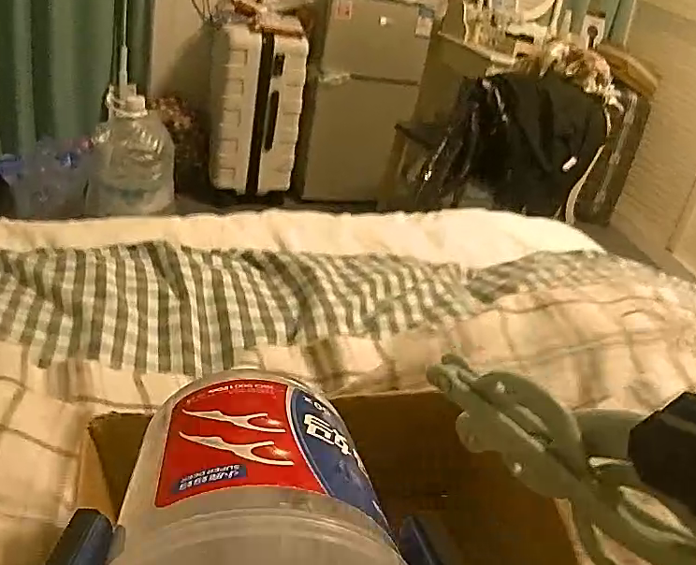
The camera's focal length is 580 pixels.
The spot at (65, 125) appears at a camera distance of 2.0 m.
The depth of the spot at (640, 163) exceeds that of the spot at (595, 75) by 1.2 m.
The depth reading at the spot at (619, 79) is 2.4 m.
